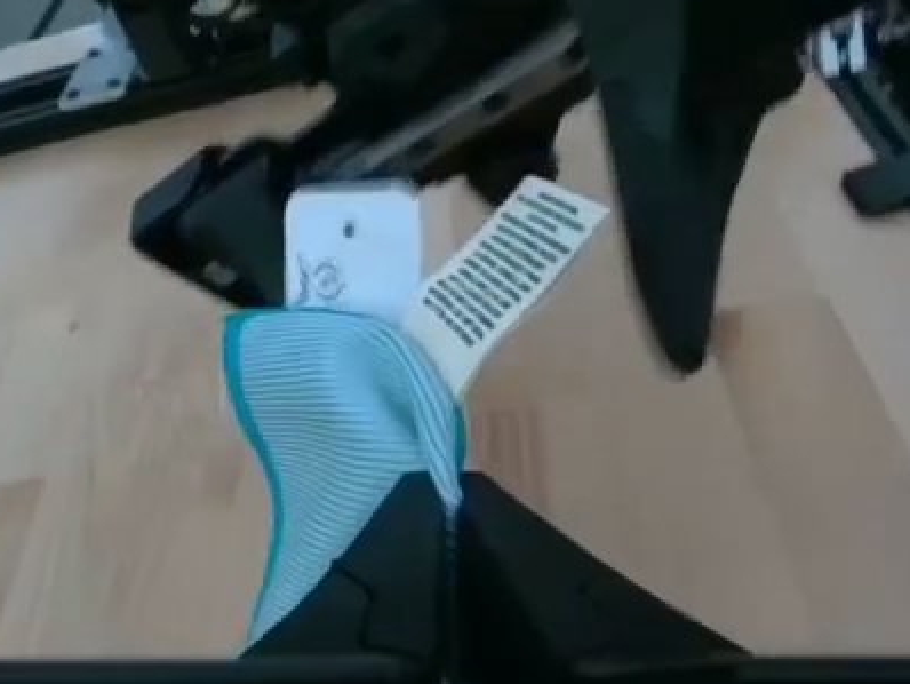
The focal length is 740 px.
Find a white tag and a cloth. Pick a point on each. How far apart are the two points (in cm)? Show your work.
White tag: pixel (355, 223), depth ≈ 14.4 cm
Cloth: pixel (350, 417), depth ≈ 12.8 cm
Offset in the image plane ≈ 3.7 cm
Depth offset = 14.4 − 12.8 = 1.6 cm
Distance = √(offset in the image plane² + depth offset²) = √(3.7² + 1.6²) = 4.0 cm
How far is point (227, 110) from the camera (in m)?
0.489
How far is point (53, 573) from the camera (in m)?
0.293
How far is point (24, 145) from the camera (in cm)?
52.7
